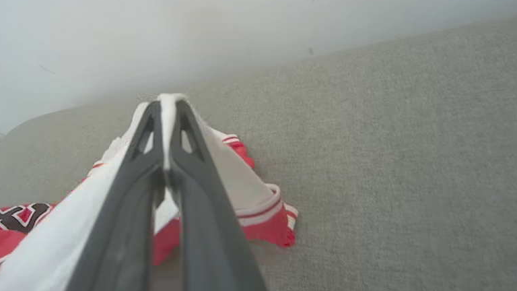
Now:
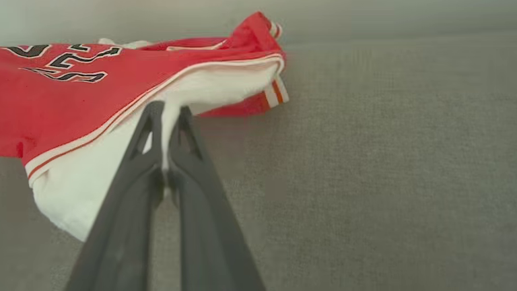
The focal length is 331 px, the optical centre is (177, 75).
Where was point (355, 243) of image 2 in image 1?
[455, 140]
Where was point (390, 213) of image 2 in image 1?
[481, 113]
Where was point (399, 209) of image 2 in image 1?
[489, 109]
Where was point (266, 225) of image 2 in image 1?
[366, 145]
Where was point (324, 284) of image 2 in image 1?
[436, 174]
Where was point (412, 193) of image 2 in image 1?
[497, 96]
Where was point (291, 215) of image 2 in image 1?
[389, 133]
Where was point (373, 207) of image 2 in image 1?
[464, 112]
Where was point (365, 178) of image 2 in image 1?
[449, 95]
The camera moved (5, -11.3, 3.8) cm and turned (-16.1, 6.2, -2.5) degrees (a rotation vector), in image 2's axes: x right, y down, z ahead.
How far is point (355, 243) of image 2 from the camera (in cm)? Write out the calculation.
In image 1: (455, 140)
Lens distortion: too large to triangulate
Depth ≈ 19.3 cm
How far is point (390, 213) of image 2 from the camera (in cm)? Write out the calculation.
In image 1: (481, 113)
Lens distortion: too large to triangulate
Depth ≈ 19.6 cm
